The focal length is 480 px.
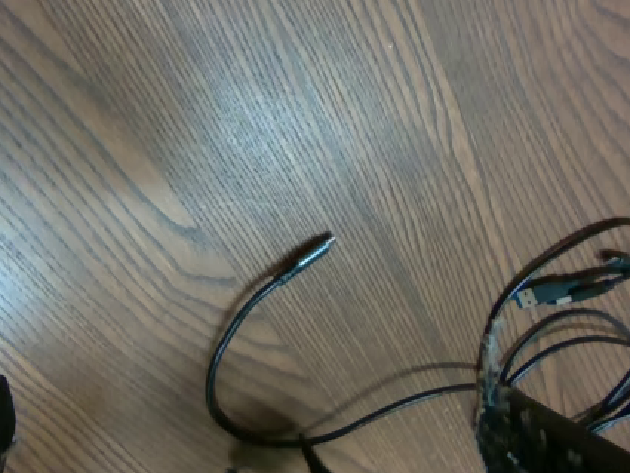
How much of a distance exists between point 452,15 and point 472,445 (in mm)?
326

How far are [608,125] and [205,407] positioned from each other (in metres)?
0.315

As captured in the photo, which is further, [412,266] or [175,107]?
[412,266]

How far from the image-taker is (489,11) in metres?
0.273

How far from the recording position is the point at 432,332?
0.346m

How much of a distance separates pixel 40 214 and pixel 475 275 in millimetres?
272

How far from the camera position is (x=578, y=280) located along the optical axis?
0.372 metres

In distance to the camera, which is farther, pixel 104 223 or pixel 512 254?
pixel 512 254

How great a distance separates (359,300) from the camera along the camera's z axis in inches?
12.33

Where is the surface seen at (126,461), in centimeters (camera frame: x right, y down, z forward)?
(-12.1, 14.5, 29.6)

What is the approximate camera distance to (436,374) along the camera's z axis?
0.363m

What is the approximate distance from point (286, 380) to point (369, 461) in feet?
0.371

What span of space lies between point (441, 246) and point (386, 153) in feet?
0.255

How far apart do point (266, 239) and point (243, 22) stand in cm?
11.4

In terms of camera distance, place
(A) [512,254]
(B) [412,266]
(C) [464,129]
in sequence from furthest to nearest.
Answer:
1. (A) [512,254]
2. (B) [412,266]
3. (C) [464,129]

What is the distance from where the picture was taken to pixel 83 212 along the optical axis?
0.231 meters

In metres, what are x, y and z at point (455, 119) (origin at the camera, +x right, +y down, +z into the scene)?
(0.080, -0.068, 0.290)

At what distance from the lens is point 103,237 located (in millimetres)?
240

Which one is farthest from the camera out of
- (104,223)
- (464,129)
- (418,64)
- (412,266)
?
(412,266)

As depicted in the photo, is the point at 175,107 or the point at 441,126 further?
the point at 441,126

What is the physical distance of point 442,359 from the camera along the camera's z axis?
14.15 inches

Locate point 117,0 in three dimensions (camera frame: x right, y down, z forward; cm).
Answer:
(-8.8, -10.5, 20.4)

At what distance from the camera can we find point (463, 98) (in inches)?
11.29
